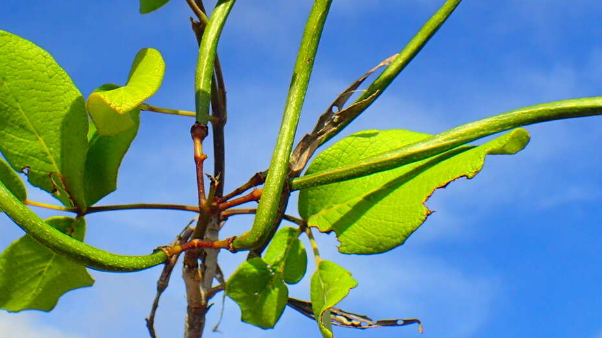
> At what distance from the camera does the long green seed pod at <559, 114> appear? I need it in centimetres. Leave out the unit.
27.5
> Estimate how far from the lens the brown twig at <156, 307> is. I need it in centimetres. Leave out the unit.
31.6
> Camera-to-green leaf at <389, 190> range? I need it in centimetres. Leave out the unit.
28.7
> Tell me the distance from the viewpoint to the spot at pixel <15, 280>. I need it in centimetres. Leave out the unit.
30.9
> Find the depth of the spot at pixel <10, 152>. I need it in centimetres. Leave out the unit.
30.0
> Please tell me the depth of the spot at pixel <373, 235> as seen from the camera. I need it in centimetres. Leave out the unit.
28.7
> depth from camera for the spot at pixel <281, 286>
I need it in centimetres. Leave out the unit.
31.0
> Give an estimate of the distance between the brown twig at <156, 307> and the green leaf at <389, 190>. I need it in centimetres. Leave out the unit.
7.7
